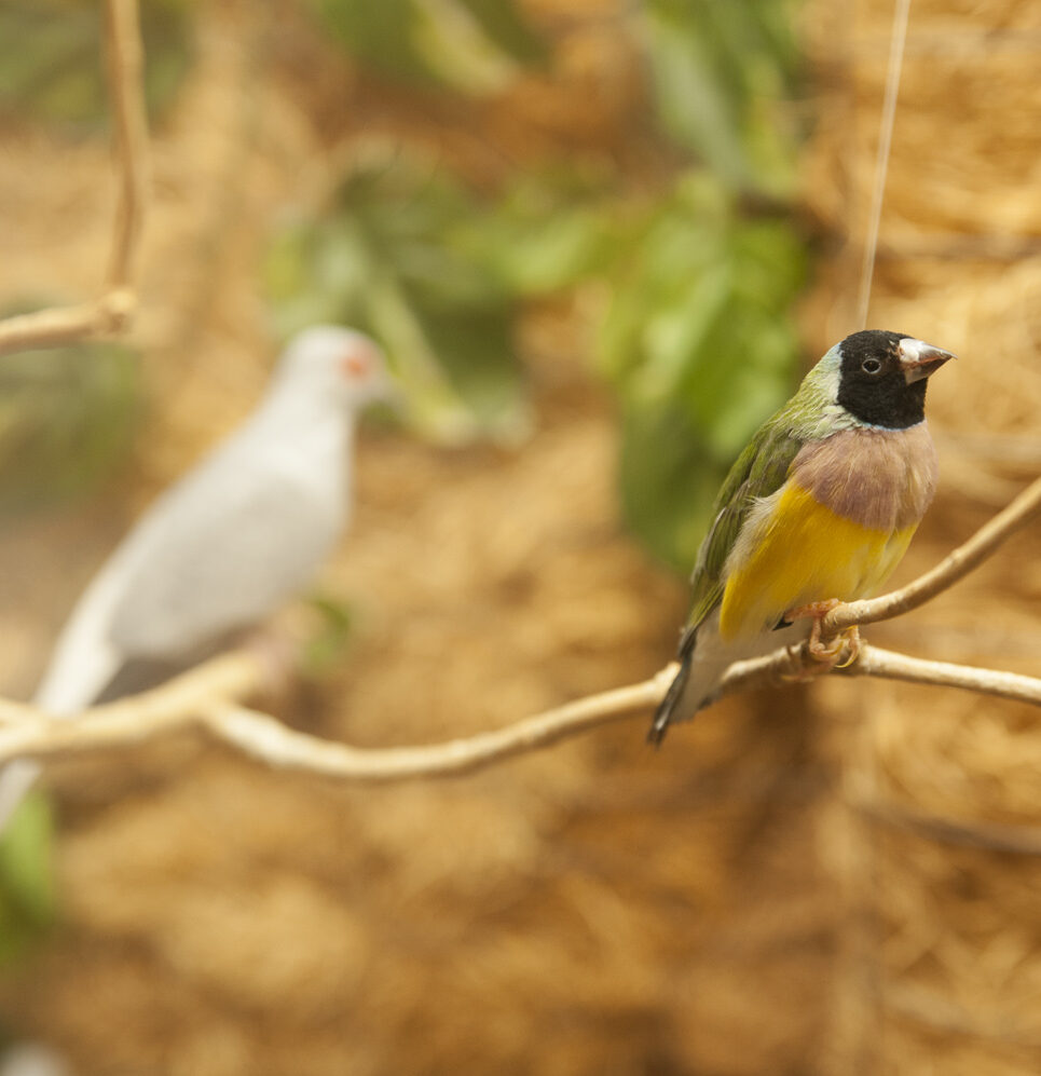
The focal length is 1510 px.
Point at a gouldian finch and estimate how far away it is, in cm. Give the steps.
Pixel: (810, 511)
Edge pixels: (658, 740), (920, 342)
Apparent size = √((920 − 658)² + (740 − 342)²) = 476 px
Actual size ≈ 11.4 cm
Depth = focal length × actual size ÷ apparent size = 1510 × 11.4 ÷ 476 = 36.2 cm
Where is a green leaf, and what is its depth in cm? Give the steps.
Pixel: (695, 354)
Edge pixels: (662, 558), (717, 186)
Apparent size = √((717 − 662)² + (558 − 186)²) = 376 px
Actual size ≈ 14.4 cm
Depth = focal length × actual size ÷ apparent size = 1510 × 14.4 ÷ 376 = 57.8 cm
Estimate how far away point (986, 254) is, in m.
0.400
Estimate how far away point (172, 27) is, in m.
0.699
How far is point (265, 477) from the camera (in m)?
0.629
